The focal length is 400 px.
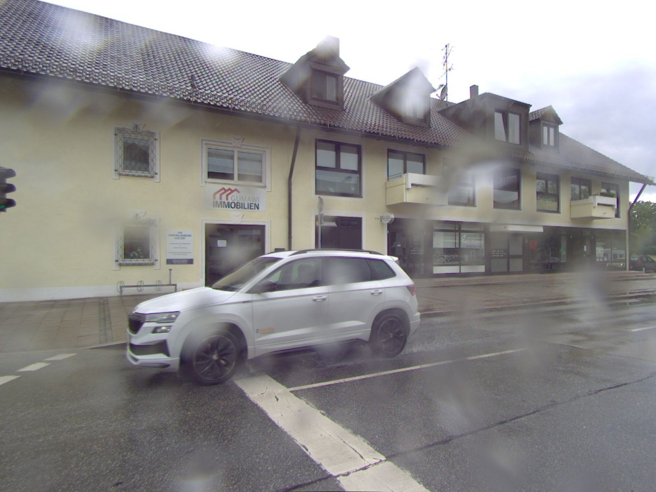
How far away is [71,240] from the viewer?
1224 cm

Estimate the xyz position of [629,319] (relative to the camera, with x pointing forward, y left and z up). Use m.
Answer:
(9.31, -7.12, -1.66)

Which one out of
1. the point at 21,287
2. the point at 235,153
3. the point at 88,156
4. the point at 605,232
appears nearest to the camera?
the point at 21,287

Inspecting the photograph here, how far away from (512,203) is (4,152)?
21.9 metres

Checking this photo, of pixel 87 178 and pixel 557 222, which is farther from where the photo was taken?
pixel 557 222

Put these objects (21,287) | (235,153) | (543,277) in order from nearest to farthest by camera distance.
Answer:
(21,287), (235,153), (543,277)

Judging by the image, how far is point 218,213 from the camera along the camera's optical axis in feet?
46.7

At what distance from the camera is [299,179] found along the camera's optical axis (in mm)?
15683

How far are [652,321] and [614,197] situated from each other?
2178 centimetres

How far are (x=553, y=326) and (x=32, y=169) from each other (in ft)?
46.2

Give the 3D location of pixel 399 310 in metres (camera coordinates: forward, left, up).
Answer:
(6.14, -1.09, -0.95)

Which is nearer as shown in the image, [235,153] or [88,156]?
[88,156]

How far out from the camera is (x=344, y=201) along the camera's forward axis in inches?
653

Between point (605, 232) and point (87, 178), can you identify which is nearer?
point (87, 178)

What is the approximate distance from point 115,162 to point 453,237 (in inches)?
584

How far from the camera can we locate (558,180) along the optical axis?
23.4 m

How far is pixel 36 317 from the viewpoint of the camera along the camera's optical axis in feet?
38.6

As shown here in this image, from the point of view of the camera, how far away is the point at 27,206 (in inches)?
462

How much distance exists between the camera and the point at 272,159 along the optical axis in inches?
597

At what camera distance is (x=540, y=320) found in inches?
347

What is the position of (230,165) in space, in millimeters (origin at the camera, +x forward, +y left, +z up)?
(14558, 3474, 2786)

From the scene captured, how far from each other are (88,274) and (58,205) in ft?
6.94

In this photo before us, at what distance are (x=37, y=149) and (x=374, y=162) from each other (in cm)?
1174
